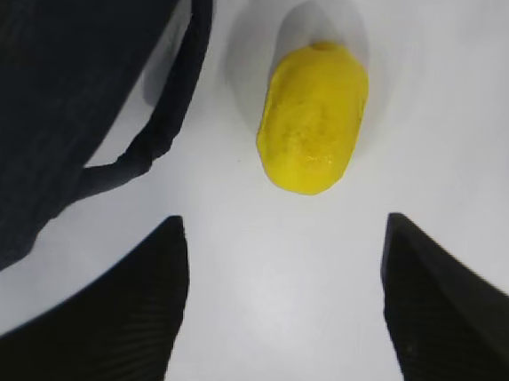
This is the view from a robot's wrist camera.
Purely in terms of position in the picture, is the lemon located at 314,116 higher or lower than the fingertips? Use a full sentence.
The lemon located at 314,116 is higher in the picture.
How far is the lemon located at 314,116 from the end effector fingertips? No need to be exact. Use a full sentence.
The distance separating the lemon located at 314,116 from the fingertips is 87 mm.
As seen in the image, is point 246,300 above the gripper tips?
No.
